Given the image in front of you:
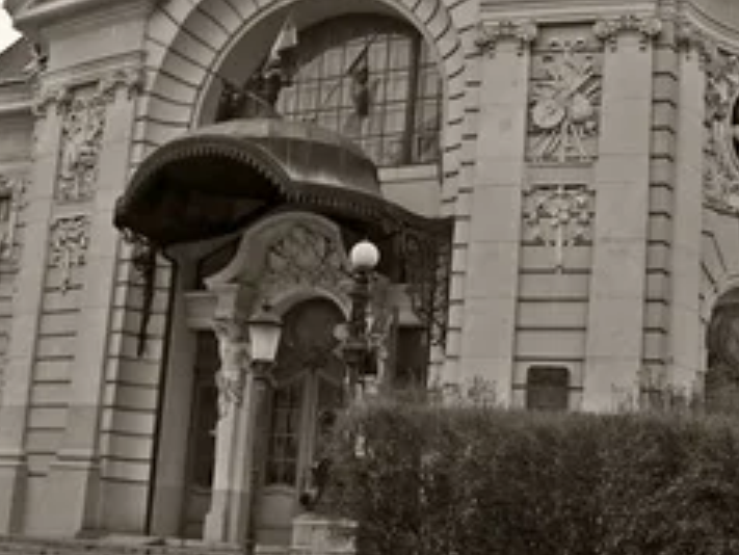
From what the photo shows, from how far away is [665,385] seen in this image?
21976 mm

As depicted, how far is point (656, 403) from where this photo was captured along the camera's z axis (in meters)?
19.0

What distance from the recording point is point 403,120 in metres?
26.7

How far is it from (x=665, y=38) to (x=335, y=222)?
602 cm

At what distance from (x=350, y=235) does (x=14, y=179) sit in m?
12.3

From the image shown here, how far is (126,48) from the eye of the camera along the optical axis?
93.7ft

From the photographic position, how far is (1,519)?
89.1 feet

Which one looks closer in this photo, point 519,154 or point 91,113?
point 519,154

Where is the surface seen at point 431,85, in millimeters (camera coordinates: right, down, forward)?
(1088, -3345, 26376)

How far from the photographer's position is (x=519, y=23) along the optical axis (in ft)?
78.5

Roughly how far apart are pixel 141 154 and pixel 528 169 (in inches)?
314

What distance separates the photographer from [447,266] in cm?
2443

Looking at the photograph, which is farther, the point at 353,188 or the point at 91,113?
the point at 91,113

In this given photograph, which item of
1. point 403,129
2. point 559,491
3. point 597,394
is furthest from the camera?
point 403,129

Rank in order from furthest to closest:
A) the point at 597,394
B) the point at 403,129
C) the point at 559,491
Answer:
the point at 403,129 > the point at 597,394 > the point at 559,491

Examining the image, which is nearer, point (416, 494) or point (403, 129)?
point (416, 494)

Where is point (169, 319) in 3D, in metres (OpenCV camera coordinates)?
(-3.56, 0.74, 27.35)

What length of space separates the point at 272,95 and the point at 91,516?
814 cm

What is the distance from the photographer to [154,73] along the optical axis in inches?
1108

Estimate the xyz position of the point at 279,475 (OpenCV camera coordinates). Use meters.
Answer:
(-1.54, 3.36, 26.31)

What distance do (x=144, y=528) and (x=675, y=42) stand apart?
12.2 metres

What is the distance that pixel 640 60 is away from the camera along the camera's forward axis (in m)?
23.0

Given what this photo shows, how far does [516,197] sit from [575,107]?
1686 millimetres
